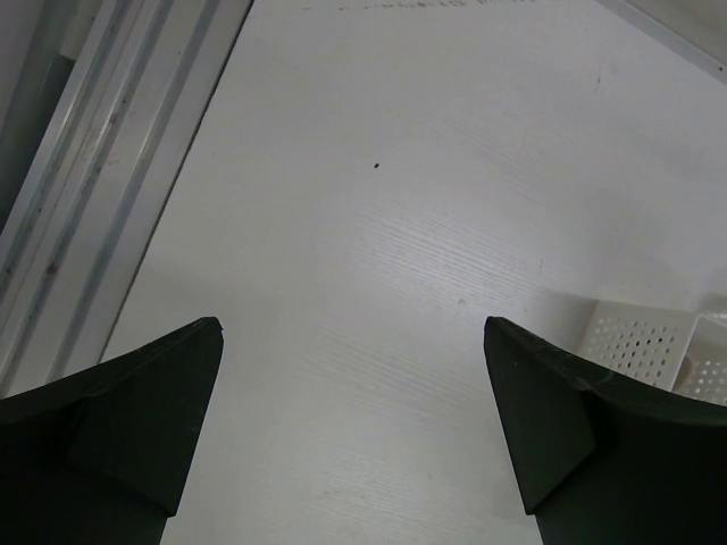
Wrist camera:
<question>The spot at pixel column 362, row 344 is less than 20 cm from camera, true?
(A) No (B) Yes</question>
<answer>A</answer>
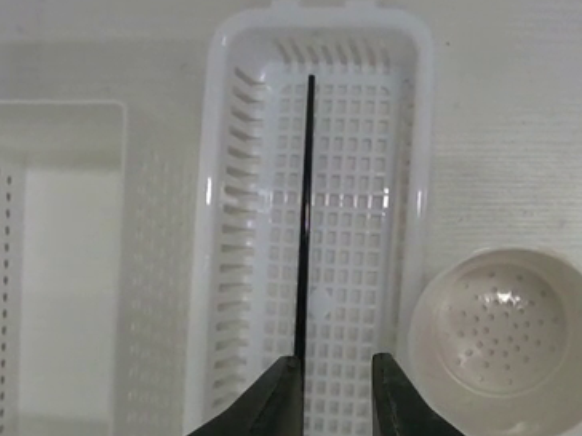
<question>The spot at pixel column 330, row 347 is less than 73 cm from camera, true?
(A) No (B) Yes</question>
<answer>B</answer>
